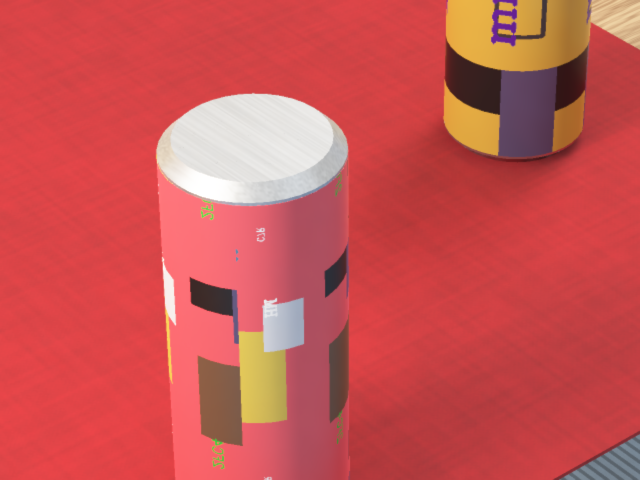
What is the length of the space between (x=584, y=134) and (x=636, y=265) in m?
0.085

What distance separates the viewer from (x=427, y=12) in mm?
978

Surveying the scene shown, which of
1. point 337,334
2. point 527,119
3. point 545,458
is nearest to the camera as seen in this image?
point 337,334

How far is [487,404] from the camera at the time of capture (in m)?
0.770

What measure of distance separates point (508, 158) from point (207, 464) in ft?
0.764

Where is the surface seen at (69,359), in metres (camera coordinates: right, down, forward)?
(-0.083, 0.040, 0.791)

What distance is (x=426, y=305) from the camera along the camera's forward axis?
81.4cm

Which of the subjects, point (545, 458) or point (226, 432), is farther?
point (545, 458)

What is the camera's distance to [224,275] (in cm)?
65.1

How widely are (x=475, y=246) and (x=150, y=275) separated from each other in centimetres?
11.5

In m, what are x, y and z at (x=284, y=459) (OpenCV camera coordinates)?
(-0.010, 0.064, 0.689)

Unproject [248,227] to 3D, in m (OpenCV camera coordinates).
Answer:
(-0.019, -0.003, 0.640)

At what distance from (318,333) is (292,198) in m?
0.050

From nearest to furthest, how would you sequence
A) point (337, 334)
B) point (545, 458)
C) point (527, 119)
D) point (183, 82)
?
point (337, 334), point (545, 458), point (527, 119), point (183, 82)

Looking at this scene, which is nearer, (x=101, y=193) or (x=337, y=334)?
(x=337, y=334)

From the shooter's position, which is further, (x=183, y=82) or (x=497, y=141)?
(x=183, y=82)

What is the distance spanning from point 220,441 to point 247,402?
18 mm

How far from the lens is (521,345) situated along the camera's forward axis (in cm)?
79.5

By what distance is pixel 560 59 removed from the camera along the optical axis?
86.0 centimetres

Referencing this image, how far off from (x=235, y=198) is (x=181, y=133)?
3.2 cm

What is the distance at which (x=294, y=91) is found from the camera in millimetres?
928

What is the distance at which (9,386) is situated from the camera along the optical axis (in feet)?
2.558

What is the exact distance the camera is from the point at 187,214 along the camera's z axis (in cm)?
64.5
